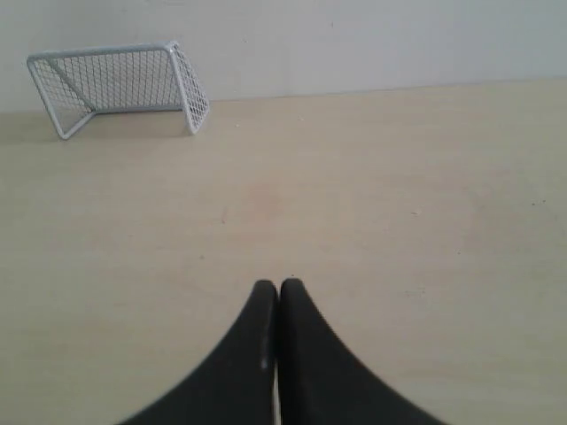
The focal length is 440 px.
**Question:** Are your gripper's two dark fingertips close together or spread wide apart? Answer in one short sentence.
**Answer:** They are close together, with almost no gap between the tips.

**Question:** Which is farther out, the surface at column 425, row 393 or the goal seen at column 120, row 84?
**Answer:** The goal seen at column 120, row 84

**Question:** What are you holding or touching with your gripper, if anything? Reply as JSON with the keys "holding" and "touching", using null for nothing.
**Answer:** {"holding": null, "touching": null}

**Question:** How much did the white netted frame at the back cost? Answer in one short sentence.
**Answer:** I can't tell its price from the photo.

